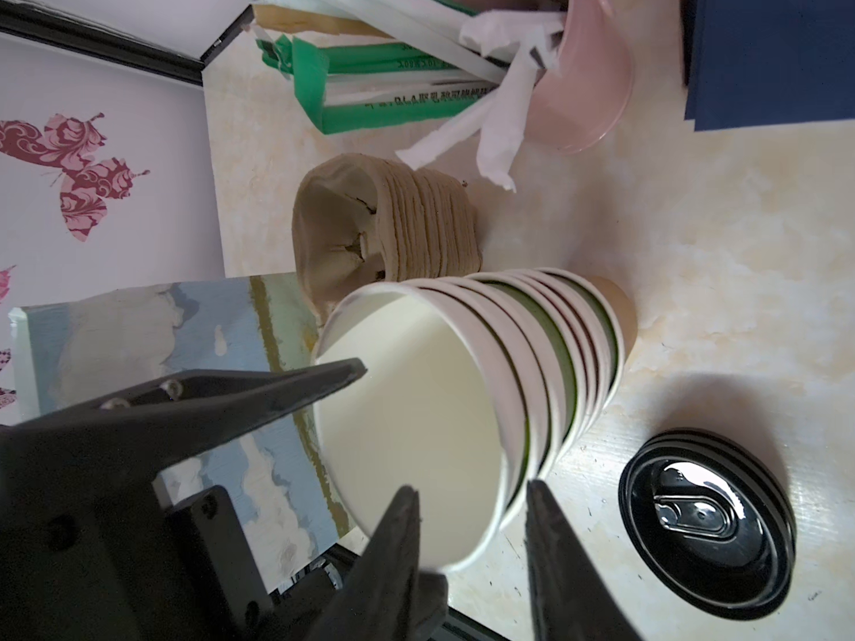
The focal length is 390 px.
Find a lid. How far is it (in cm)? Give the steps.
Pixel: (705, 510)
Edges: (663, 582), (762, 465)
Apparent span = √((762 - 663)² + (582 - 465)²) = 153 px
Actual span ≈ 9.3 cm
Distance = focal length × actual span / apparent span = 390 × 9.3 / 153 = 23.7 cm
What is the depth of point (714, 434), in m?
0.244
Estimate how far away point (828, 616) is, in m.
0.234
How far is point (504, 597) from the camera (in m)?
0.375
